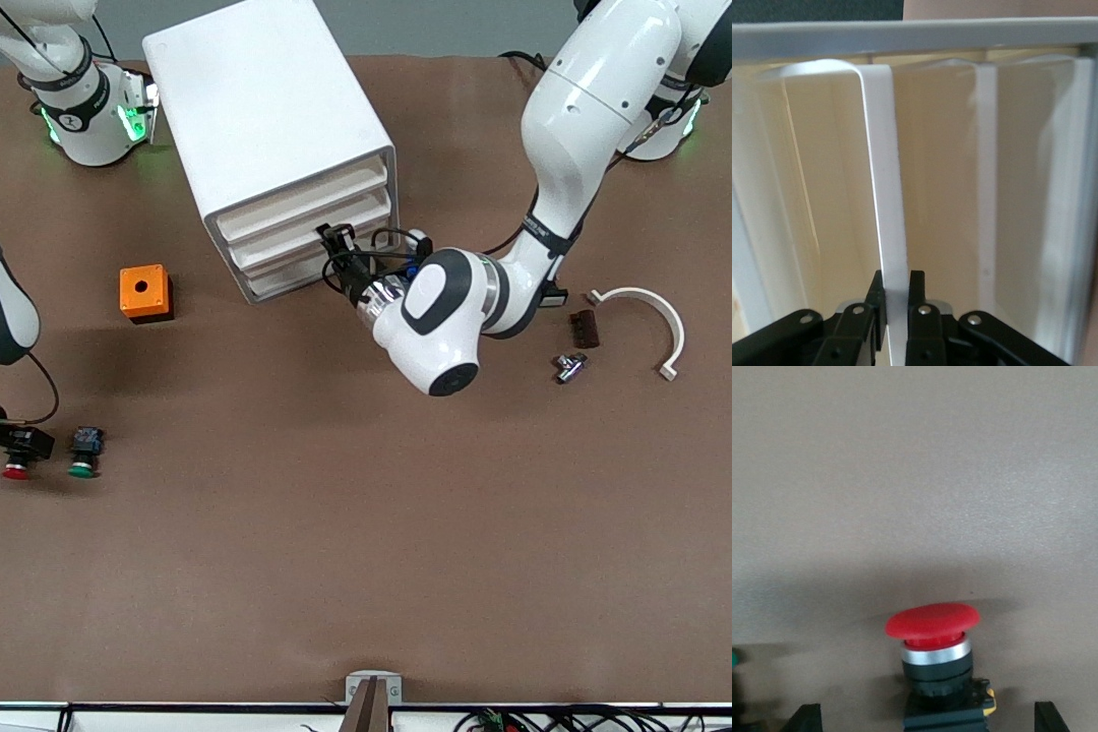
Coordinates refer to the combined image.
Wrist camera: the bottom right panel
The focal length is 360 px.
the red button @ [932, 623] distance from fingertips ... 4.2 cm
